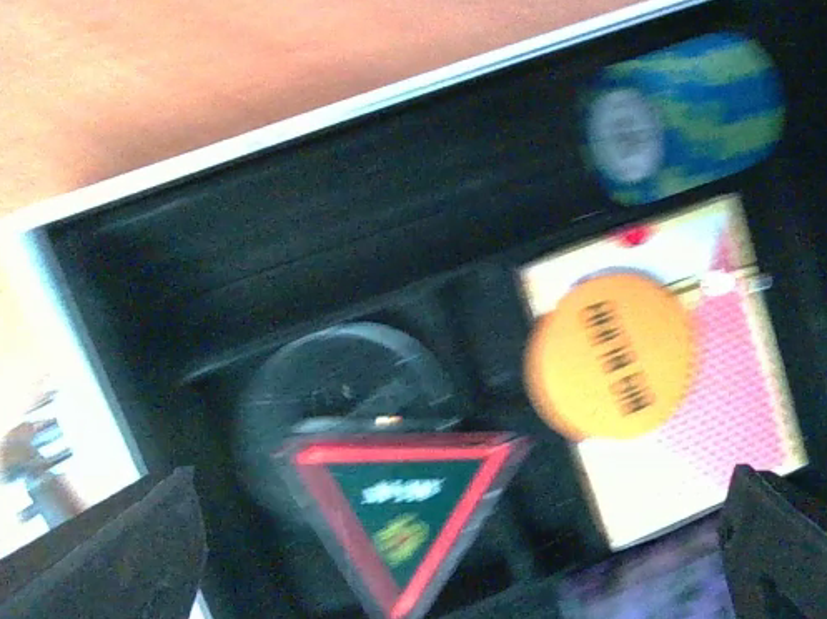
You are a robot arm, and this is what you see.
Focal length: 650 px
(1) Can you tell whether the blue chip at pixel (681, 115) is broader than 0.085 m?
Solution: nope
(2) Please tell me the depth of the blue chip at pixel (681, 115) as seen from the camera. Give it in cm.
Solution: about 17.2 cm
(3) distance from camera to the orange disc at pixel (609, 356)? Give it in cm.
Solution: about 18.7 cm
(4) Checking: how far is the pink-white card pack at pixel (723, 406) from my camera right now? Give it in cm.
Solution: about 19.9 cm
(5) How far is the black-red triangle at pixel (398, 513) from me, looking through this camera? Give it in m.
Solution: about 0.190 m
